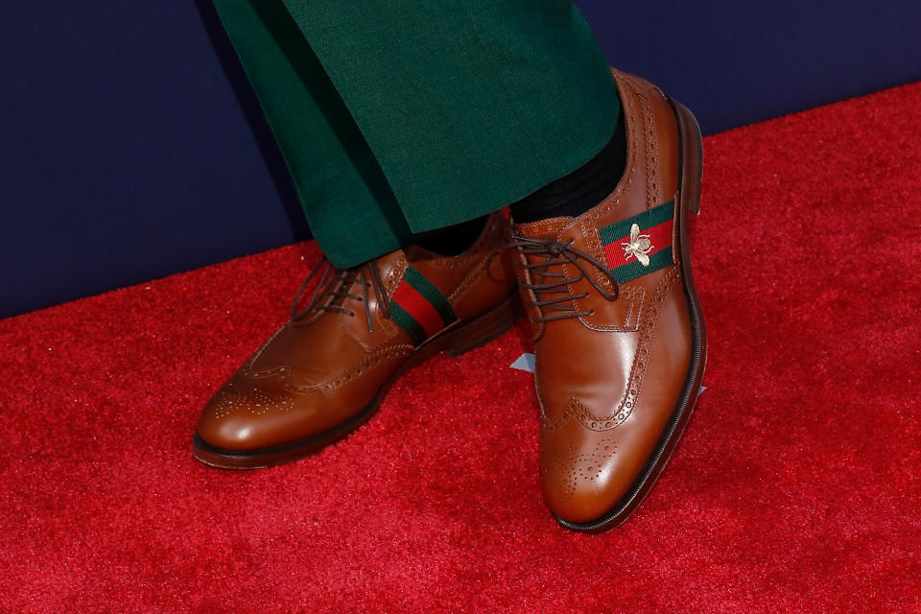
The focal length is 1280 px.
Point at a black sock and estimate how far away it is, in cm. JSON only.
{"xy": [578, 184], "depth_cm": 80.9}
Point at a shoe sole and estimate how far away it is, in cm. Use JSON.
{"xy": [696, 336], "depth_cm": 83.9}
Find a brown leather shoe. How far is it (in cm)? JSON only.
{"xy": [617, 320], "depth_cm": 82.4}
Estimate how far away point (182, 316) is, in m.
1.084
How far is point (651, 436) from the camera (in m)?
0.808
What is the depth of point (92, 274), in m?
1.156
